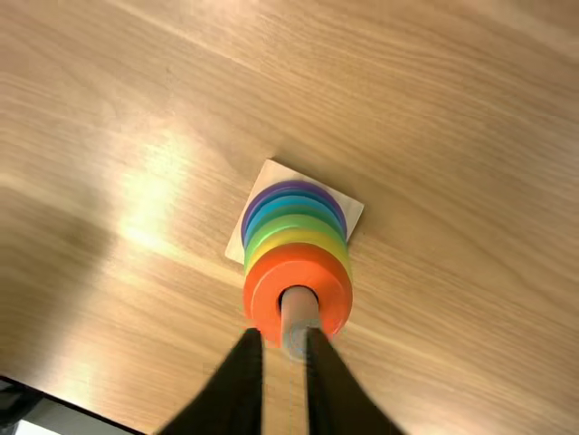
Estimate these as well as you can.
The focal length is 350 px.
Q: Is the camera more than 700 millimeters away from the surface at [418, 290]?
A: no
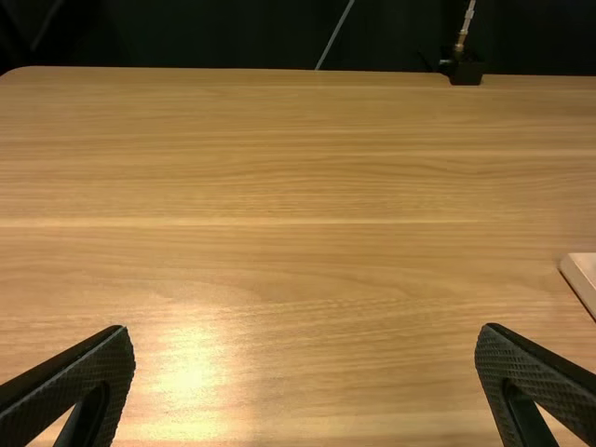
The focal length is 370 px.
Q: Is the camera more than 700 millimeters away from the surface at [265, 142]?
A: no
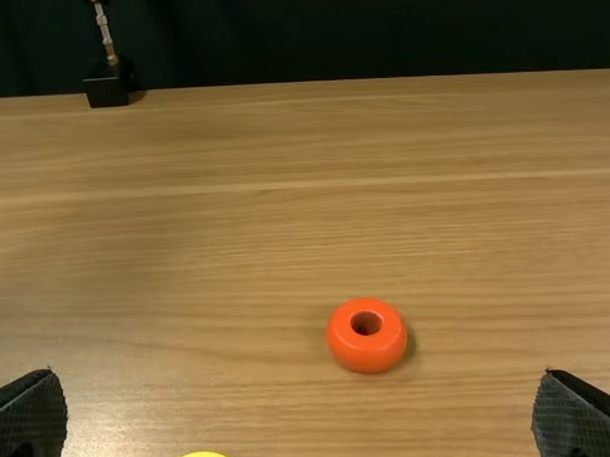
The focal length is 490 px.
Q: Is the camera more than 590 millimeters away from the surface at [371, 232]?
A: no
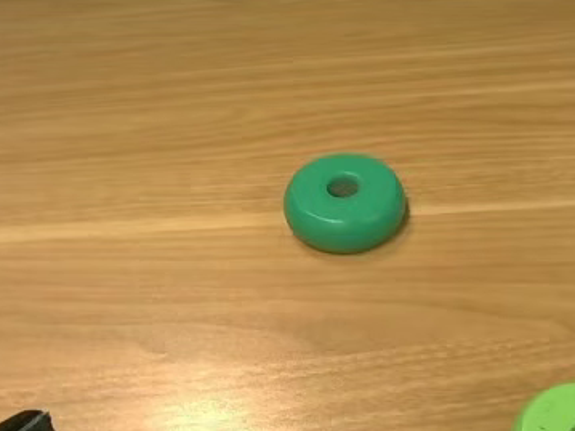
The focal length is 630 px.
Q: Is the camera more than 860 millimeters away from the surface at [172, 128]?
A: no
